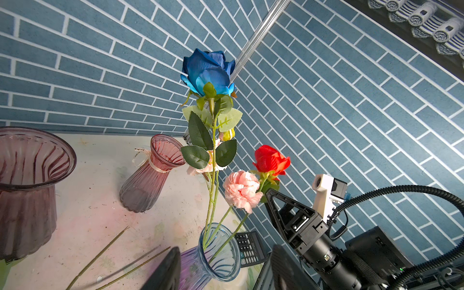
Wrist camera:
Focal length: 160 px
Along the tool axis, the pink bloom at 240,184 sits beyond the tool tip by 18.2 cm.
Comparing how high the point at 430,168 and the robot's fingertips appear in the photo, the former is higher.
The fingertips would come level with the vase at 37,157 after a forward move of 16.4 cm.
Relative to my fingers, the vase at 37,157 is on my left.
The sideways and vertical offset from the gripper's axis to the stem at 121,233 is 26.8 cm left and 26.5 cm down.
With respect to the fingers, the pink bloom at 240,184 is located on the right.
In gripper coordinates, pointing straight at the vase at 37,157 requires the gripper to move down.
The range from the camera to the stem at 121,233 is 42.4 cm.
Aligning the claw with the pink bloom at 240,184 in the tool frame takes 3.0 cm right and 8.5 cm down.
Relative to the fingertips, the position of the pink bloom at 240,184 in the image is higher.
